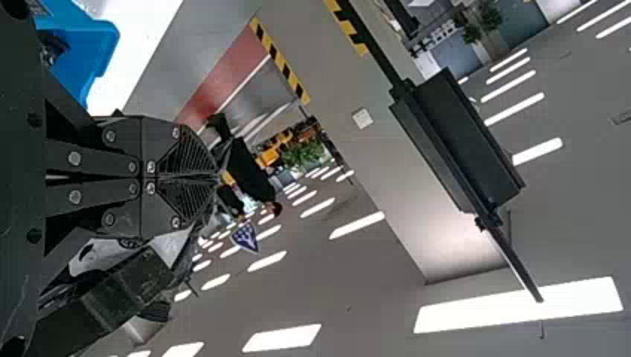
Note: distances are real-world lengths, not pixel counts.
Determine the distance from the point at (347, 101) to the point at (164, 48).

approximately 1.34 m

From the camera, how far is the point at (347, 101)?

approximately 2.47 m

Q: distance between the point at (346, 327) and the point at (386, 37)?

approximately 2.49 m

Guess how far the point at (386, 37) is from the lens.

approximately 2.56 m

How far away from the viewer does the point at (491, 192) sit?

approximately 1.56 m

